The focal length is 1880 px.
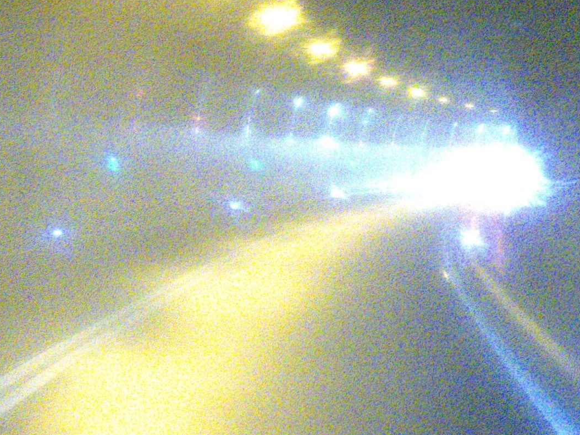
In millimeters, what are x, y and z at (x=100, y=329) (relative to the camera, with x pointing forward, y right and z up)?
(16833, -1687, -990)

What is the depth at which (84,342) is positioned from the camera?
15.7 m

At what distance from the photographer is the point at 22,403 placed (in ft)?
38.5

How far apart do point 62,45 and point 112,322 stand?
911 inches

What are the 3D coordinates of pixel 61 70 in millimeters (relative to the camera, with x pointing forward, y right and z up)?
(40273, -4864, 3117)

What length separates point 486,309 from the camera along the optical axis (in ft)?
67.2

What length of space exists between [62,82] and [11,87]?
14.7 feet

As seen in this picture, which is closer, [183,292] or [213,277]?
[183,292]

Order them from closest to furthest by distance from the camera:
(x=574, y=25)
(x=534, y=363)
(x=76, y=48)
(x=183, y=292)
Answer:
(x=534, y=363) < (x=183, y=292) < (x=574, y=25) < (x=76, y=48)

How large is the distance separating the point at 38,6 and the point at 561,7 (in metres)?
11.7

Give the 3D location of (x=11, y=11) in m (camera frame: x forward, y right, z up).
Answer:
(34.80, -5.14, 3.76)

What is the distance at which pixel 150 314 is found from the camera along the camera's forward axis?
18.5m

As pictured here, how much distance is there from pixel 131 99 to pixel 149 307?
29503 millimetres

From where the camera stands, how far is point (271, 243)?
35.4 m

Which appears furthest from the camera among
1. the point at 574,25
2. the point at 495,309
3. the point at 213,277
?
the point at 574,25

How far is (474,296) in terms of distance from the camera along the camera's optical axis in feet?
73.1

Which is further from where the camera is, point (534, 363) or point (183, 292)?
point (183, 292)

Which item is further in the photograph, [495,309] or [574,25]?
[574,25]

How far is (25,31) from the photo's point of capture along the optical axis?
1439 inches

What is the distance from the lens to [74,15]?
3939 centimetres

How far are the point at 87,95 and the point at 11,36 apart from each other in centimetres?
816

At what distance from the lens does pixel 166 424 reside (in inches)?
433

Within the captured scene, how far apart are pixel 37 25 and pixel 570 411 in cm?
2640
